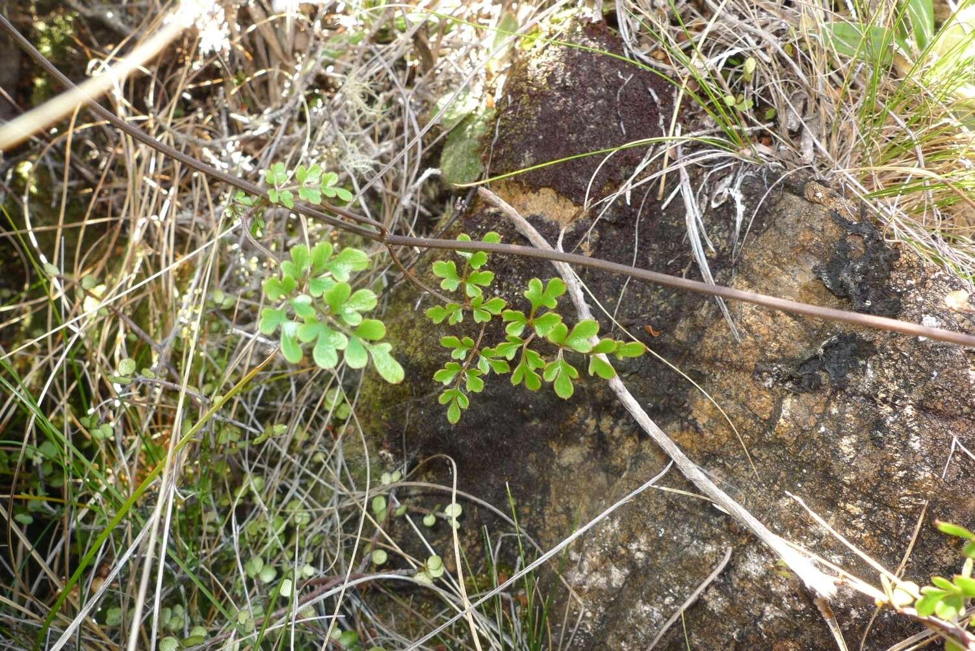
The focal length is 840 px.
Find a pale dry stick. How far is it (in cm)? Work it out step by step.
Location: (662, 439)
Opposite edges: (478, 190), (817, 594)
Span in the image = √((817 - 478)² + (594 - 190)²) = 527 px
Real span ≈ 19.0 cm
Depth = focal length · real span / span in the image = 840 · 19.0 / 527 = 30.3 cm
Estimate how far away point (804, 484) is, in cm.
30.0
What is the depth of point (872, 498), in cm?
29.1
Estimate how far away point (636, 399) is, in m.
0.326
